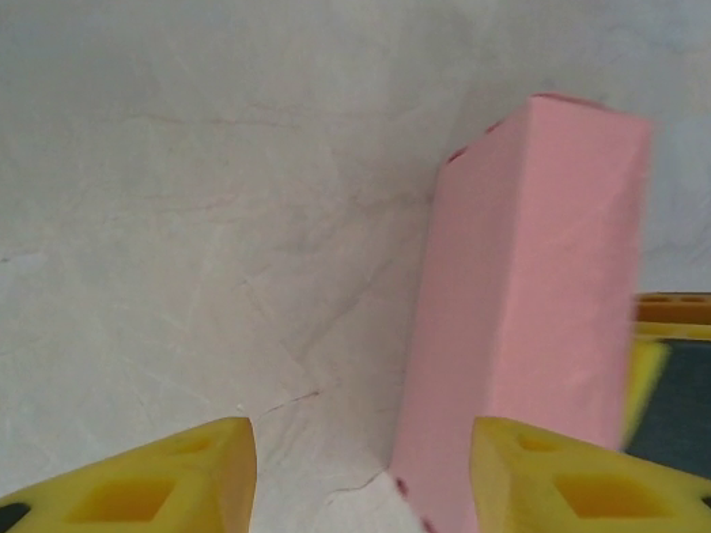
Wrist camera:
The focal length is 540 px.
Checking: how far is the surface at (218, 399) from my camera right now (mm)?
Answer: 198 mm
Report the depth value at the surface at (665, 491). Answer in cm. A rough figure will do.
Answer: 7 cm
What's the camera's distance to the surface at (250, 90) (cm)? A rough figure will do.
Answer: 20 cm
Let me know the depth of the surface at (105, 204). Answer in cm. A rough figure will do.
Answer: 17 cm
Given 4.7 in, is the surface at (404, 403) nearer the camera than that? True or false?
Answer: false
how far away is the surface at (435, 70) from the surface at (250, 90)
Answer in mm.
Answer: 105 mm
